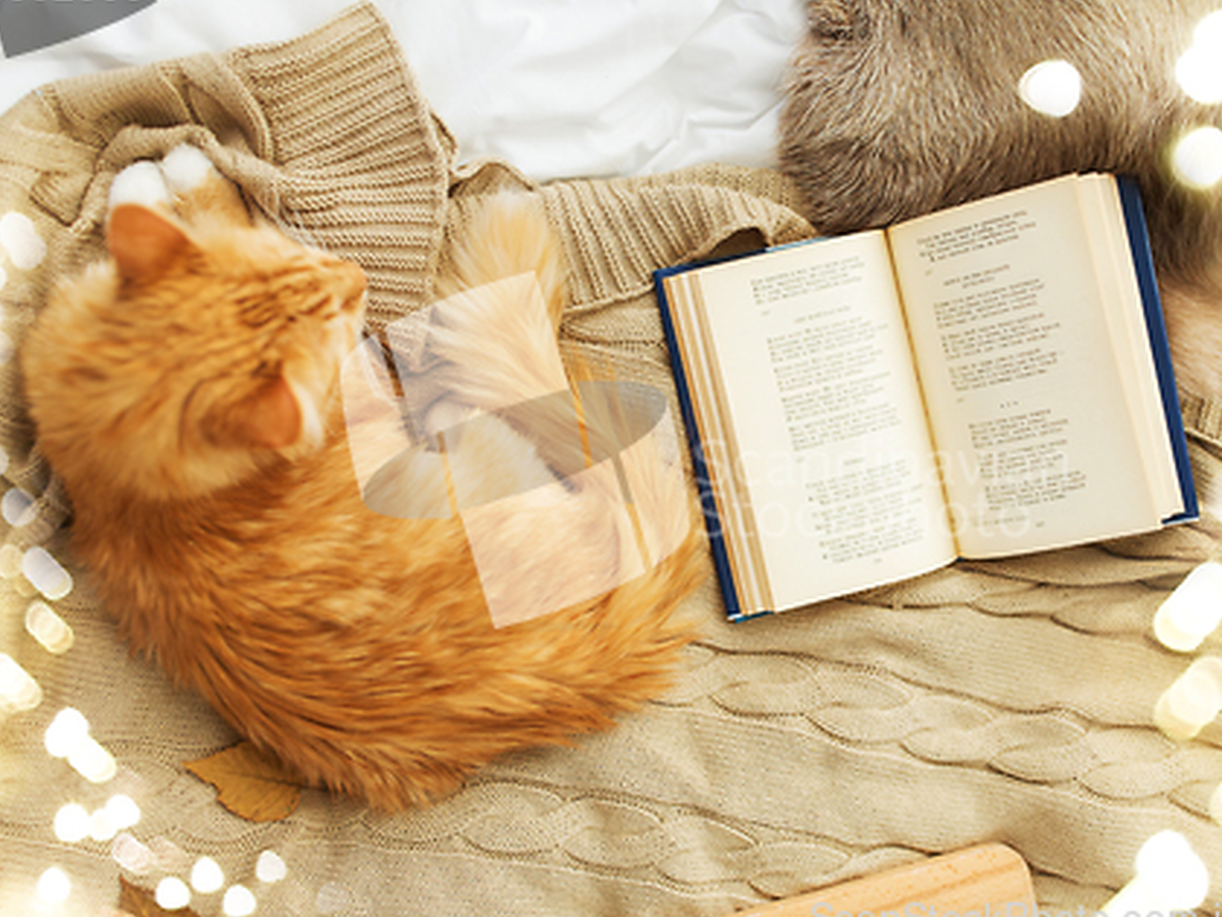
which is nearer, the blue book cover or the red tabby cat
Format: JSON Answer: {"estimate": "red tabby cat"}
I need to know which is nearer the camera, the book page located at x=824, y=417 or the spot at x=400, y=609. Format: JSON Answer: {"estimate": "spot at x=400, y=609"}
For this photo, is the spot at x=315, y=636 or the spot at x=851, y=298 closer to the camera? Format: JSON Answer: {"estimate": "spot at x=315, y=636"}
